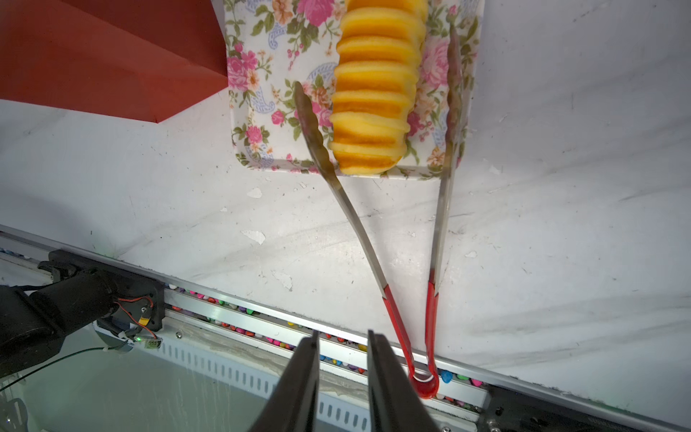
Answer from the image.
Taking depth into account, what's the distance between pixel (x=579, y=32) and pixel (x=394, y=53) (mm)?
~140 mm

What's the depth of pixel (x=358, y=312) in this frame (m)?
~0.266 m

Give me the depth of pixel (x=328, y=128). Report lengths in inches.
~9.1 in

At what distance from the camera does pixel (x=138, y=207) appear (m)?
~0.312 m

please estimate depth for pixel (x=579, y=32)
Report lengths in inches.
~7.0 in

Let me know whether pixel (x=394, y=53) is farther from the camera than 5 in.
yes

